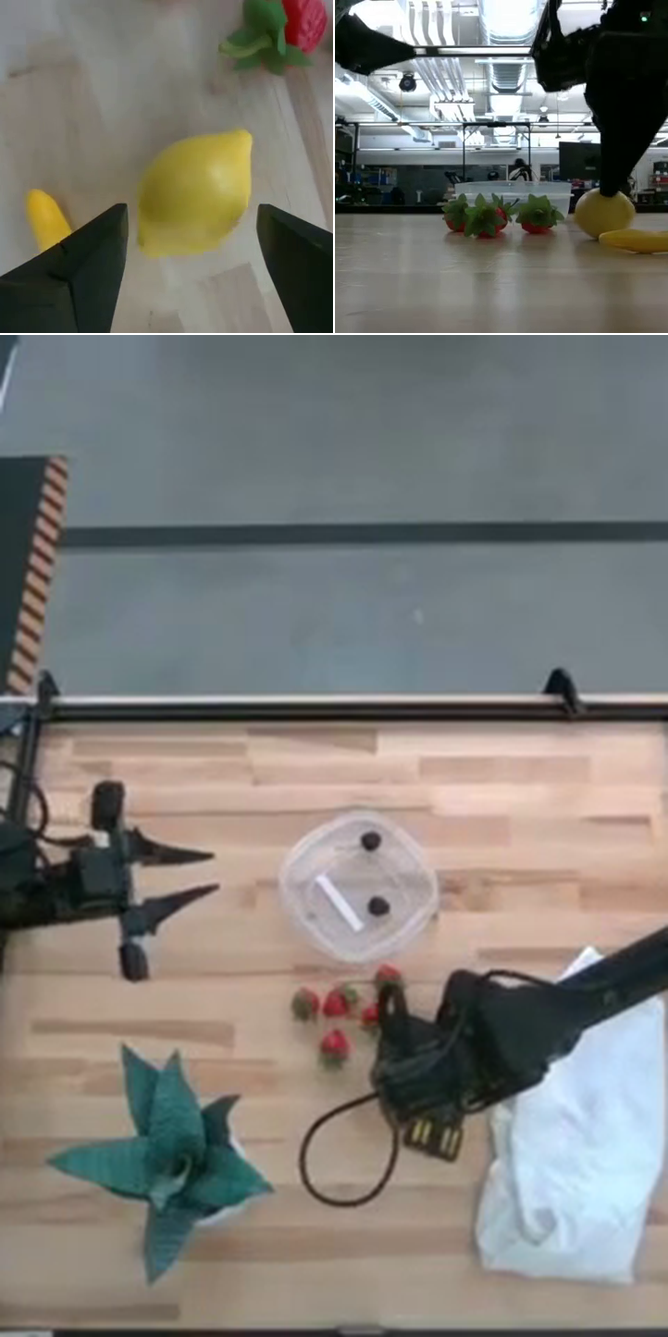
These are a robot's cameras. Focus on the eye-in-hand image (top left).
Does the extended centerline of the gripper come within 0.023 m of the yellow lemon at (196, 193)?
Yes
